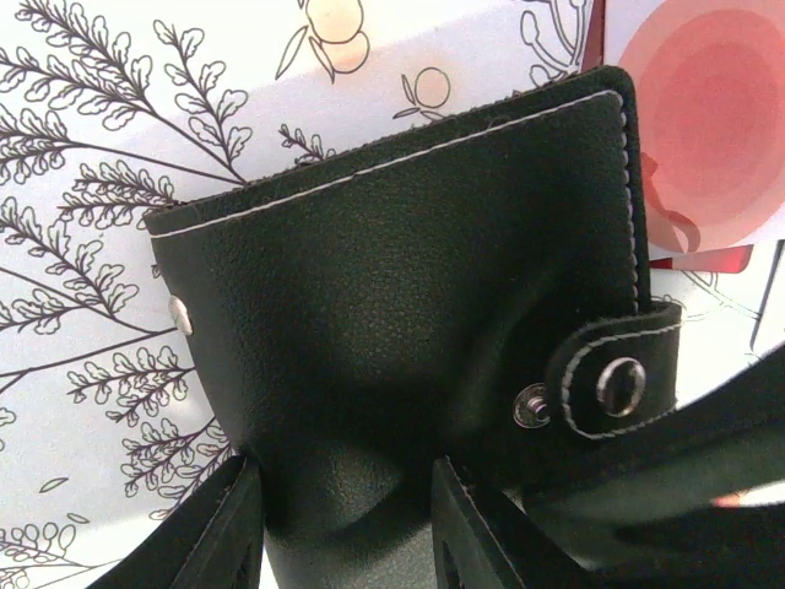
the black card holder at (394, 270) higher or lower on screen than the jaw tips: higher
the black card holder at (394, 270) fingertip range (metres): 0.041
